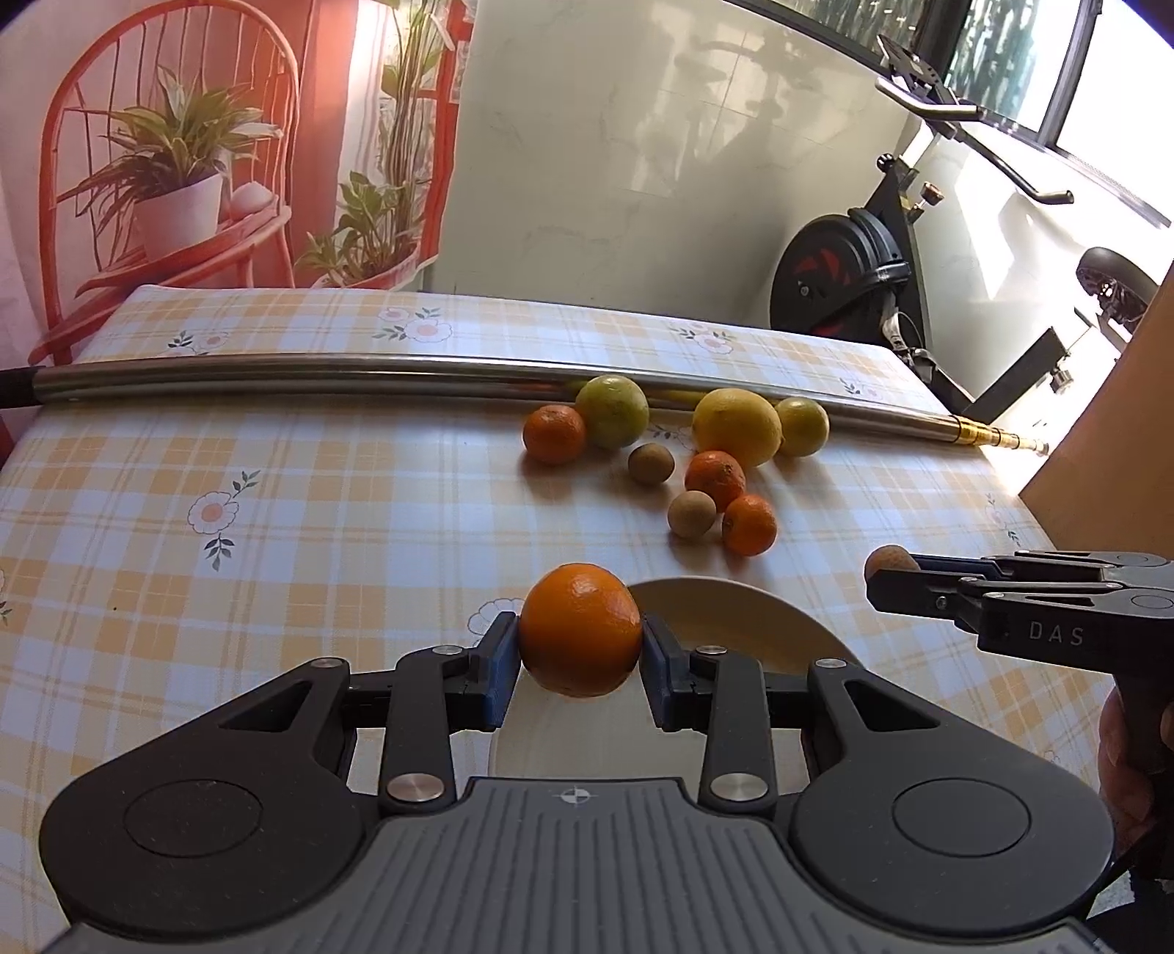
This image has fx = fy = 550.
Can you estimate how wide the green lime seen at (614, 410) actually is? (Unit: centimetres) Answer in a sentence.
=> The green lime seen at (614, 410) is approximately 4.2 cm in width.
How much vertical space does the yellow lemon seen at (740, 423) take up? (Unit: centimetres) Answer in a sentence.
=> The yellow lemon seen at (740, 423) stands 5.1 cm high.
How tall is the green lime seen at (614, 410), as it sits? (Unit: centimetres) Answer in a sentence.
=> As it sits, the green lime seen at (614, 410) is 4.3 cm tall.
